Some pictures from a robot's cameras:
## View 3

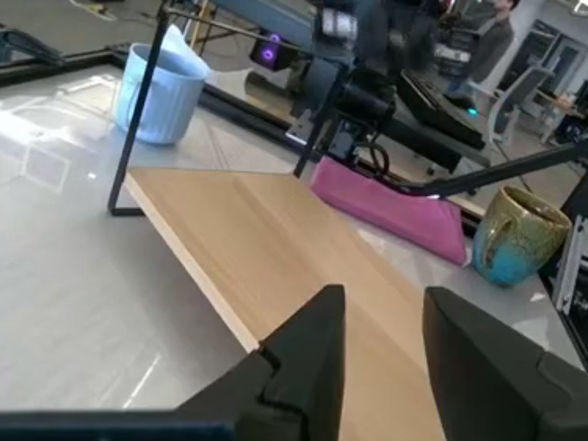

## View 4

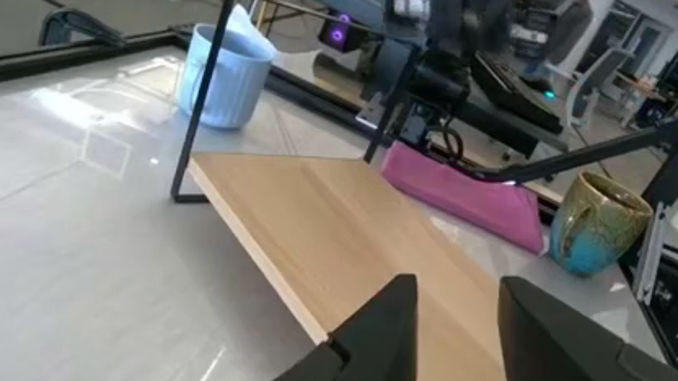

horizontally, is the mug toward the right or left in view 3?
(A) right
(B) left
(A)
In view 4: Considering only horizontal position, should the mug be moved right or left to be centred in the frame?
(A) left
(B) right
(A)
